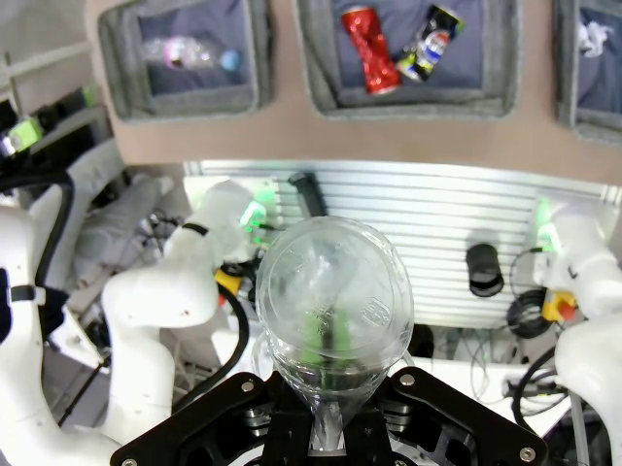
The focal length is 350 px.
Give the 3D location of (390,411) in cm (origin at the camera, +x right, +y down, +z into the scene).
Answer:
(2.5, 5.3, 10.1)

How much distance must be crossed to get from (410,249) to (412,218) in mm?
83

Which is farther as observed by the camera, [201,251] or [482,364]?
[482,364]

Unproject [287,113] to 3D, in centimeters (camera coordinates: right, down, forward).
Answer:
(-3.7, -21.0, 55.7)

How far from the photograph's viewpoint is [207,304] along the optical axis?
549mm

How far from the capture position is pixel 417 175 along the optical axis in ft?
2.324

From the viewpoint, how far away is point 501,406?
0.899m

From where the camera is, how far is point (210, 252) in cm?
67.4

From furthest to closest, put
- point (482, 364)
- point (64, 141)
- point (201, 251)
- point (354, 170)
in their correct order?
point (64, 141), point (482, 364), point (354, 170), point (201, 251)

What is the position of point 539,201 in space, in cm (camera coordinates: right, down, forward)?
(49.5, -8.6, 65.2)

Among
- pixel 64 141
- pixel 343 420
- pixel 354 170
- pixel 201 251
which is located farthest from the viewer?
pixel 64 141

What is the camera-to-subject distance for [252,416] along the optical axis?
9.7 cm

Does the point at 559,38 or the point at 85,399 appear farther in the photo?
the point at 85,399

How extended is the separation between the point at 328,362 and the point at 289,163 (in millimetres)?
698

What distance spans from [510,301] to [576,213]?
0.311 meters

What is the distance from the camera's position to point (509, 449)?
0.069m

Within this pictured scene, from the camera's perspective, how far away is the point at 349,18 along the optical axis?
402mm

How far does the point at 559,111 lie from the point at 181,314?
0.665 meters

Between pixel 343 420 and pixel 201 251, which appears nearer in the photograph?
pixel 343 420

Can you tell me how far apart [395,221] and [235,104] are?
43.0 centimetres

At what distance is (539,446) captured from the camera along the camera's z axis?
66 mm

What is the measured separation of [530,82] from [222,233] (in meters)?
0.636

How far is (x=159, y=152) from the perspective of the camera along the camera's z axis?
26.19 inches
